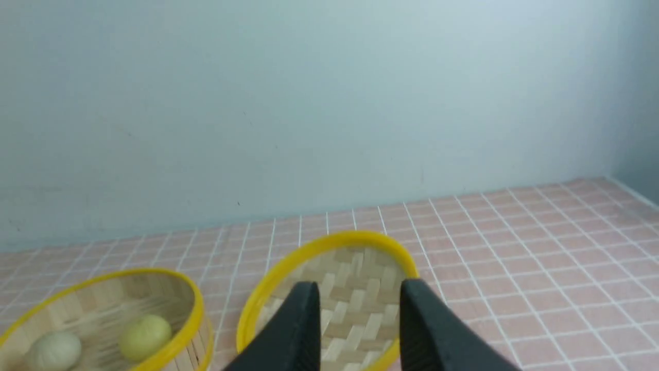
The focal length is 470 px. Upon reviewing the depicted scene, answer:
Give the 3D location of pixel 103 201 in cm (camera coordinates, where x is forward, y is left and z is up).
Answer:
(83.6, 42.1, -1.3)

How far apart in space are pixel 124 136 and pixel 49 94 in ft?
0.415

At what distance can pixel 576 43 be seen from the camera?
737 millimetres

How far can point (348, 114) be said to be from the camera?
2.556 ft

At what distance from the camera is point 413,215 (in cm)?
80.1

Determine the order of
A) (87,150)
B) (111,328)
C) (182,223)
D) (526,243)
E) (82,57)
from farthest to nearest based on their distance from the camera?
1. (182,223)
2. (87,150)
3. (82,57)
4. (526,243)
5. (111,328)

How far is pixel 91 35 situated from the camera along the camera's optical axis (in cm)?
71.5

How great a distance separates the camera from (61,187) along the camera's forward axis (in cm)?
82.3

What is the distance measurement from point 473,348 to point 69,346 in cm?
55.8

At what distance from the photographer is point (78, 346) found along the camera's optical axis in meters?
0.528

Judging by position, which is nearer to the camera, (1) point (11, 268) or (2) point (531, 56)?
(2) point (531, 56)

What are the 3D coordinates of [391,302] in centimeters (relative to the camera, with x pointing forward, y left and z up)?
(52.0, -5.8, -12.0)

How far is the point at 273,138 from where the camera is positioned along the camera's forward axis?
79.6cm

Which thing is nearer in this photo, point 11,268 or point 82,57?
point 82,57

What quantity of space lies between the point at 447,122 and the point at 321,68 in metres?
0.229

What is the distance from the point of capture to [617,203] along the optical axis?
2.451ft

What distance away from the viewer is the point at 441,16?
0.713 meters

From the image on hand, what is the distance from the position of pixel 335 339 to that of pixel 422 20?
486mm

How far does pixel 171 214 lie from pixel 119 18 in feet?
1.102

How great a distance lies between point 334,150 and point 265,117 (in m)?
0.130

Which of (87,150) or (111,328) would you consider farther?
(87,150)

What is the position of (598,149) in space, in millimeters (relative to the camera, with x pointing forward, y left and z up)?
(818, -451, 78)

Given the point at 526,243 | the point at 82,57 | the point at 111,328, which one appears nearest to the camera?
the point at 111,328
